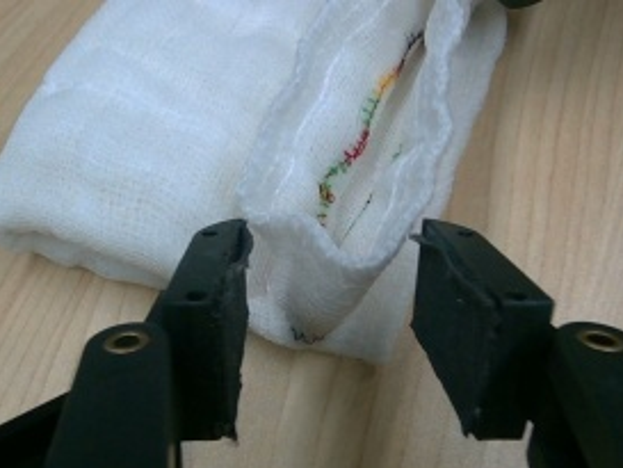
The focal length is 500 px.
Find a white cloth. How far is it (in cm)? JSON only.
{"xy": [277, 113], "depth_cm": 12.8}
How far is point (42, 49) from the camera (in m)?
0.196
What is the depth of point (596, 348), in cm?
7.1
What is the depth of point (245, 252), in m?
0.096
